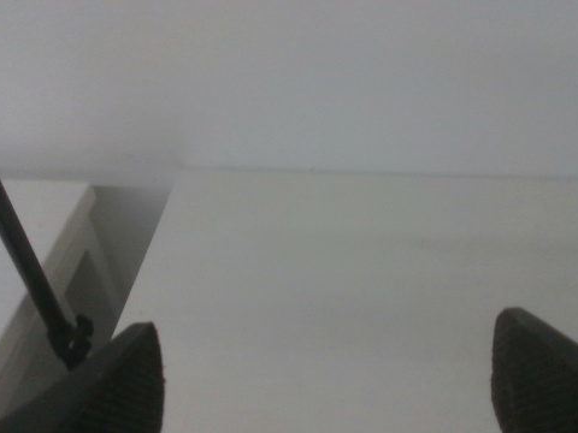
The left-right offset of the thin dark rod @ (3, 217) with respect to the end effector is 25 cm left.
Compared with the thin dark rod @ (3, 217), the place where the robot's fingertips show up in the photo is lower.
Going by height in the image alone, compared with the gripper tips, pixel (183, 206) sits higher.
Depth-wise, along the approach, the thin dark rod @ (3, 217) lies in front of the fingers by 31 cm.
